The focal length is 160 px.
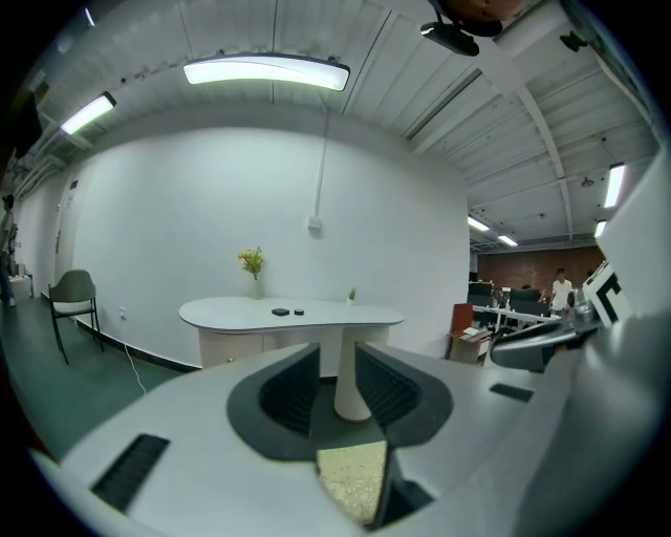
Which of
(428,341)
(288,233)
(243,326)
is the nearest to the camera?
(243,326)

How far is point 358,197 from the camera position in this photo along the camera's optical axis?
1233mm

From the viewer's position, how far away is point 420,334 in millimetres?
1431

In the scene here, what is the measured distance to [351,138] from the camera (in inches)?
47.98

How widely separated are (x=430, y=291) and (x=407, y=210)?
32.60 inches

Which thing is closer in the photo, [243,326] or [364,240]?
[243,326]

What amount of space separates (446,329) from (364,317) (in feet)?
4.575

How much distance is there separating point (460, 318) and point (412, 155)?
1.945m

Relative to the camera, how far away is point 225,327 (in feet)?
1.536

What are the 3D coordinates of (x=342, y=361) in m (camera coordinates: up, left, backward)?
(-0.570, -0.037, -0.891)

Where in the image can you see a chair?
[72, 295]

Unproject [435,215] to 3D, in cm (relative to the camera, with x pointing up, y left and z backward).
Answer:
(56.3, -105.0, -147.2)

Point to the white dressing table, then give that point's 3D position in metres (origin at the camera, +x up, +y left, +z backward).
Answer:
(289,313), at (-0.223, 0.232, -0.760)

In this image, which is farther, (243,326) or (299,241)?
(299,241)

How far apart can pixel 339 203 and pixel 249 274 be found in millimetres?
852

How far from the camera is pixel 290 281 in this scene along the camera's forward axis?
3.622 feet

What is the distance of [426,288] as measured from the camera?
143.2 centimetres

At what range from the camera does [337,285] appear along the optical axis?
1.194 m

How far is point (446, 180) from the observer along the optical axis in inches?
60.72
